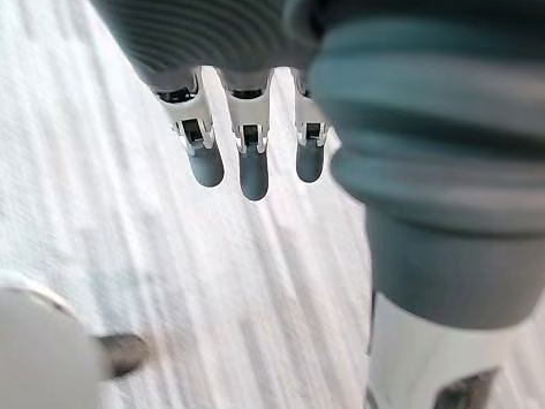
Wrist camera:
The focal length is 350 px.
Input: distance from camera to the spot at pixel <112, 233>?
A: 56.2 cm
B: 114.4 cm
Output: A
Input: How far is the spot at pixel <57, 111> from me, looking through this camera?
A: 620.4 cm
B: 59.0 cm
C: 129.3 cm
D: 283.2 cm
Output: B
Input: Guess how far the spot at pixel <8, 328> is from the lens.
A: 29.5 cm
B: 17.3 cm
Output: B
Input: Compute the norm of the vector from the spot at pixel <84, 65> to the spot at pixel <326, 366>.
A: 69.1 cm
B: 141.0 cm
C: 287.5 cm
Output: A
